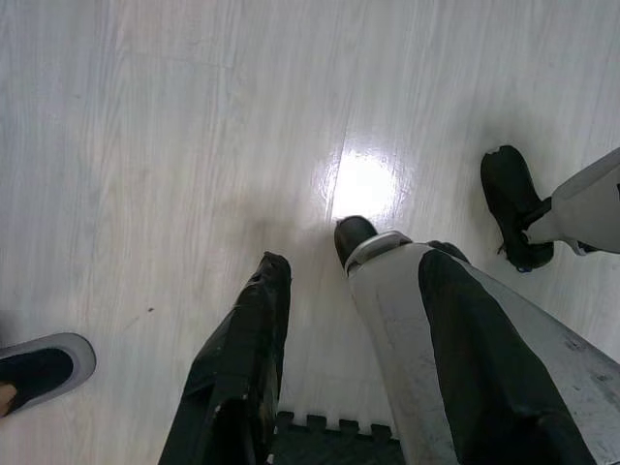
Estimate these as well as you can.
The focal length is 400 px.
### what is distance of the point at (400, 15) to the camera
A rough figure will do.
The point at (400, 15) is at a depth of 58 centimetres.

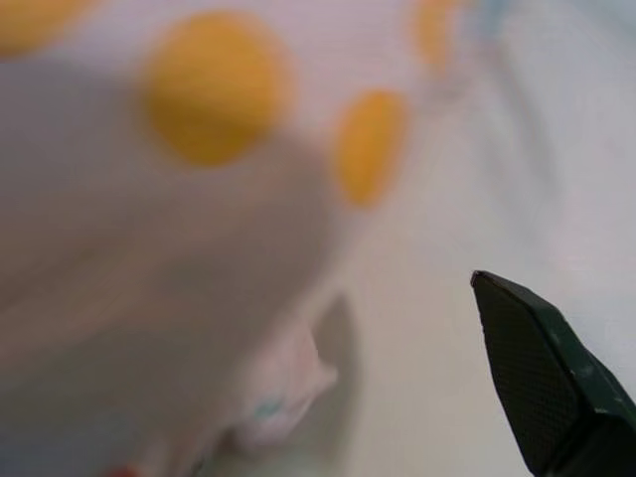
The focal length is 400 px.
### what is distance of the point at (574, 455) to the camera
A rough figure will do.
The point at (574, 455) is at a depth of 7 centimetres.

